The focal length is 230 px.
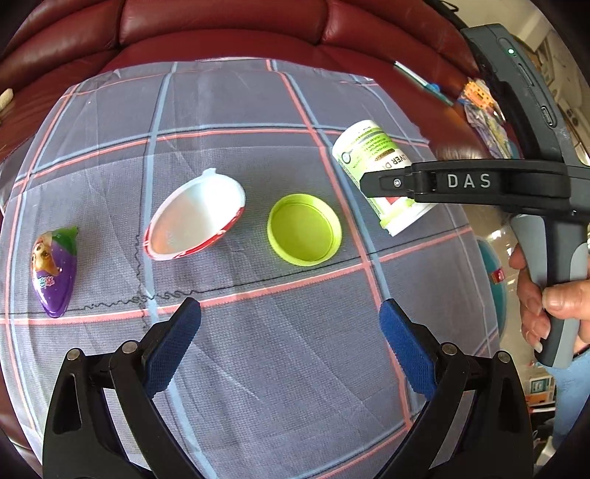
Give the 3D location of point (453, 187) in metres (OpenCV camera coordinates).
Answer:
(0.078, -0.025, 0.084)

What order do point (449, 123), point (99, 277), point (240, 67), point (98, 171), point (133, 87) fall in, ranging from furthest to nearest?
point (449, 123)
point (240, 67)
point (133, 87)
point (98, 171)
point (99, 277)

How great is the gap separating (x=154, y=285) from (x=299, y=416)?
13.2 centimetres

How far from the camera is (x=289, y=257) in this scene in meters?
0.155

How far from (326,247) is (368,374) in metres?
0.106

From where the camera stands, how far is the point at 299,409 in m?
0.123

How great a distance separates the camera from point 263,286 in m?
0.151

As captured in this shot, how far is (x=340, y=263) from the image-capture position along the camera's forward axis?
0.174m

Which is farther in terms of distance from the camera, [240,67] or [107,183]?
[240,67]

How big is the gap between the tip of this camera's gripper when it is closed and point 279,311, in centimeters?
2.2

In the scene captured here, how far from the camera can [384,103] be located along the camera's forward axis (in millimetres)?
319

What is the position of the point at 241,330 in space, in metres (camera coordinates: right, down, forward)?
(-0.030, 0.058, 0.135)

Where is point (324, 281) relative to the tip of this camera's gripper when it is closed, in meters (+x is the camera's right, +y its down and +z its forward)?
(0.027, -0.004, 0.034)

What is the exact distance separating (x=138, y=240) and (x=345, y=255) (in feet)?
0.521

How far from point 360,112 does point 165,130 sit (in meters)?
0.254

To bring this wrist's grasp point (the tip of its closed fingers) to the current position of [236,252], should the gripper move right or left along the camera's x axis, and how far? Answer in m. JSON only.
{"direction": "left", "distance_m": 0.036}

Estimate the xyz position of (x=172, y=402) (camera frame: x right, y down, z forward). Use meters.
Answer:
(-0.074, 0.104, 0.103)

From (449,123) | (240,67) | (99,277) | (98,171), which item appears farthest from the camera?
(449,123)

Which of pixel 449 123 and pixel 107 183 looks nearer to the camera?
pixel 107 183

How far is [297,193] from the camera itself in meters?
0.188

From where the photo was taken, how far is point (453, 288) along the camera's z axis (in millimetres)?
202

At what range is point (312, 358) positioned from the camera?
0.140 m

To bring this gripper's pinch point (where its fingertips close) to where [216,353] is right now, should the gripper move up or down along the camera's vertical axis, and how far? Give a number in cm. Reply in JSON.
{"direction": "down", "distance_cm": 3.7}

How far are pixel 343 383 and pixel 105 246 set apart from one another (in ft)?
0.660

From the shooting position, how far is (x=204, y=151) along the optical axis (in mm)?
180

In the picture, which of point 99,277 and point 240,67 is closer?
point 99,277

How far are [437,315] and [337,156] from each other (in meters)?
0.180
